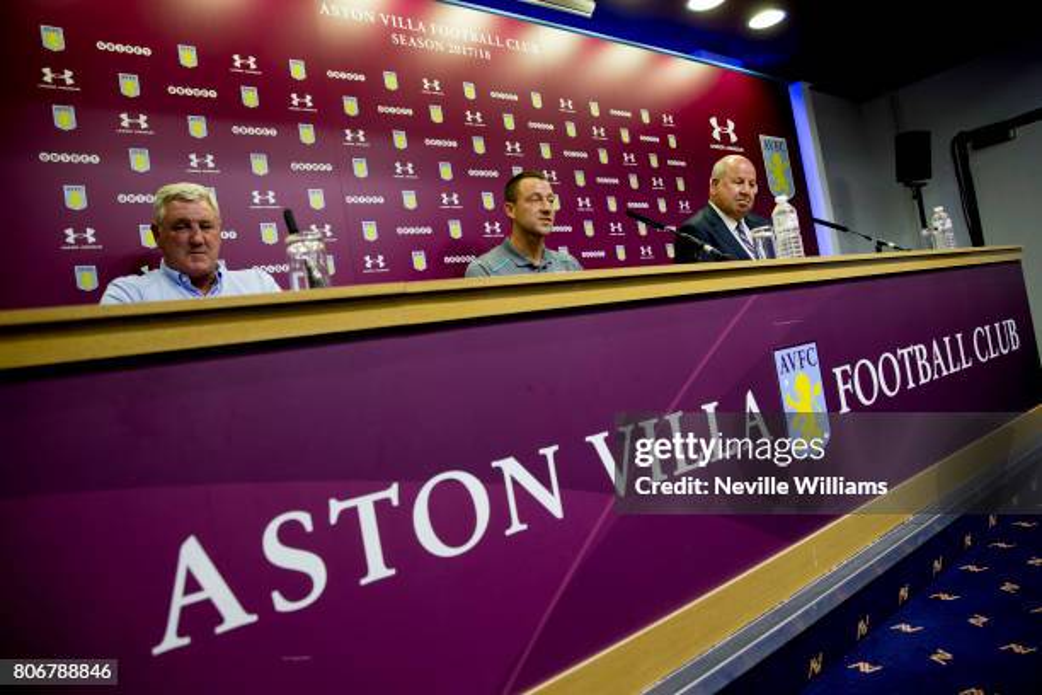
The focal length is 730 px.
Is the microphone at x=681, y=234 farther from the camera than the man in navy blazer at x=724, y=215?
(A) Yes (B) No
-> B
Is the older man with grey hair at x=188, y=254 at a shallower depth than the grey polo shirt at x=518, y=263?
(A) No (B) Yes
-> B
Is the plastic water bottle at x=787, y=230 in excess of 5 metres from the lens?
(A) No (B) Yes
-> A
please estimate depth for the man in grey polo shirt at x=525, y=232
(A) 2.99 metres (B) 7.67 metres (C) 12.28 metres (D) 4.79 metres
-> A
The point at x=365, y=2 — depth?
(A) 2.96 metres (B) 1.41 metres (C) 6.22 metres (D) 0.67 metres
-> A
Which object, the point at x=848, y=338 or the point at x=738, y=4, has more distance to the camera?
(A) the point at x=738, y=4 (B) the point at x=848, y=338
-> A
